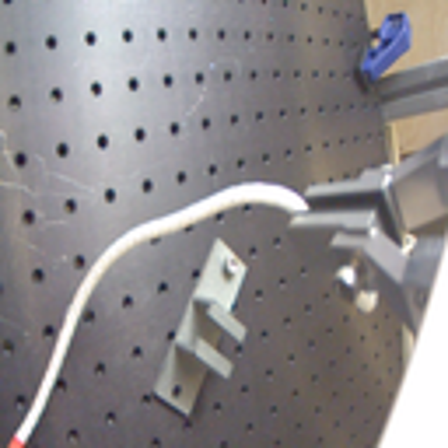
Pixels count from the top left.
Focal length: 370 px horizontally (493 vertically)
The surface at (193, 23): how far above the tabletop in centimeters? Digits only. 0.0
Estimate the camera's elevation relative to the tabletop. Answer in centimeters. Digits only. 21.1
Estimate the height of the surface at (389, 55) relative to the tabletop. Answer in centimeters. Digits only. 3.2
